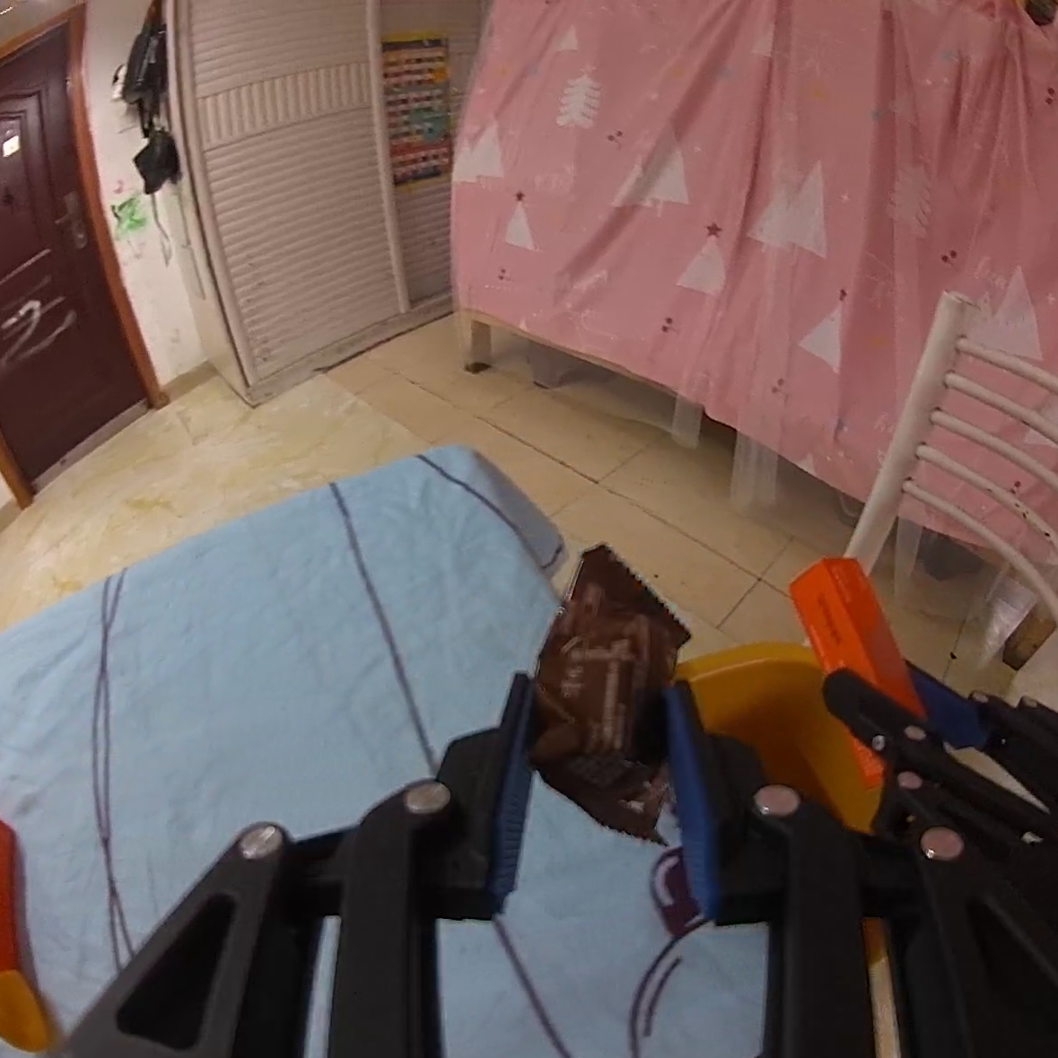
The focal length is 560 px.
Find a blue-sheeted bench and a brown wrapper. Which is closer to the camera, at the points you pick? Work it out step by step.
Blue-sheeted bench: at (231, 647), depth ≈ 22.1 cm
Brown wrapper: at (606, 681), depth ≈ 11.3 cm
Compare the depths: 11.3 < 22.1
Answer: brown wrapper
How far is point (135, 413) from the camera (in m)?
1.775
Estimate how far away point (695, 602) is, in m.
1.212
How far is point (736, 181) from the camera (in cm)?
100.1
